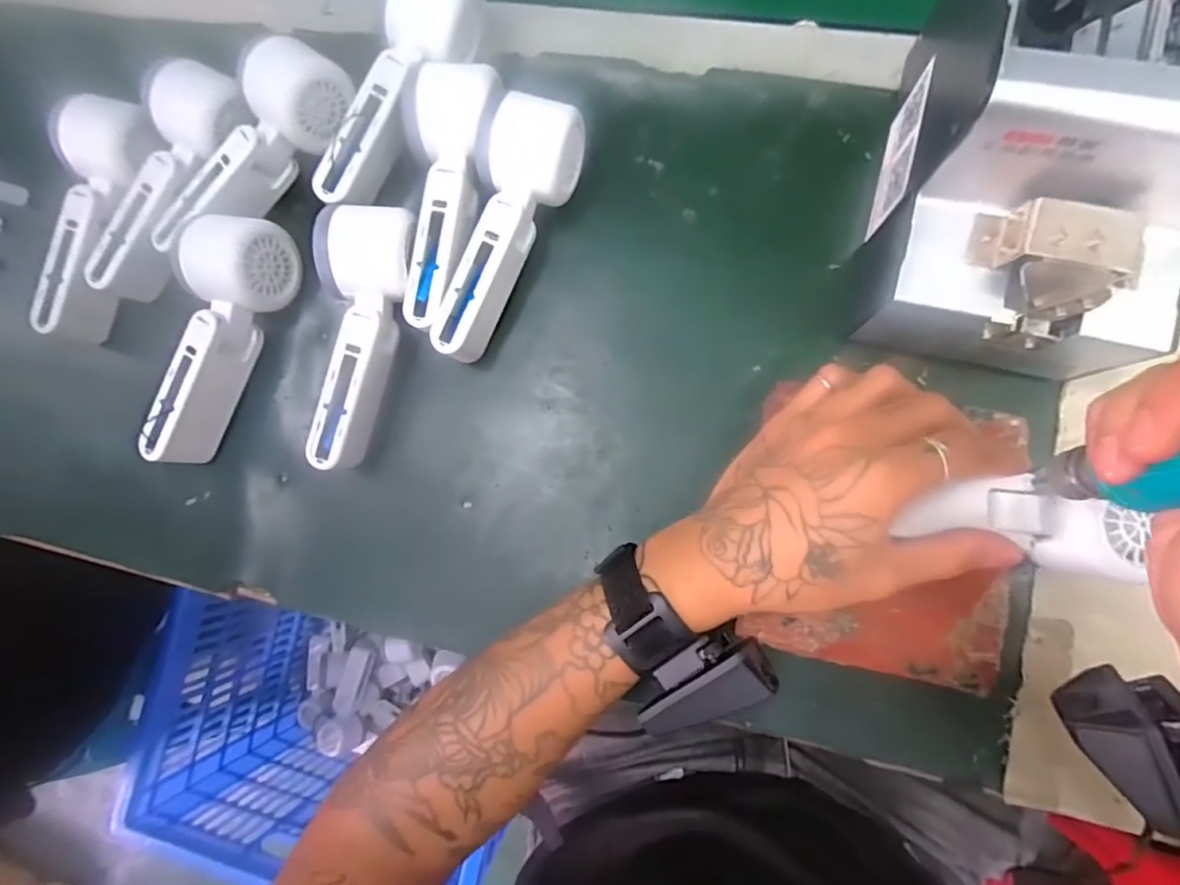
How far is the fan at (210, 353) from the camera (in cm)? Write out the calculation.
Endpoints: (249, 217), (199, 464)
Real size: about 16.6 cm
Size in pixels = sqrt((249 - 199)^2 + (464 - 217)^2) = 252 px
Focal length: about 580 px
Distance from the camera = focal length * real size / size in pixels = 580 * 16.6 / 252 = 38.2 cm
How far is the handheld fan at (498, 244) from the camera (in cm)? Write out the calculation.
Endpoints: (550, 100), (470, 363)
Real size: about 17.3 cm
Size in pixels = sqrt((550 - 470)^2 + (363 - 100)^2) = 275 px
Distance from the camera = focal length * real size / size in pixels = 580 * 17.3 / 275 = 36.5 cm
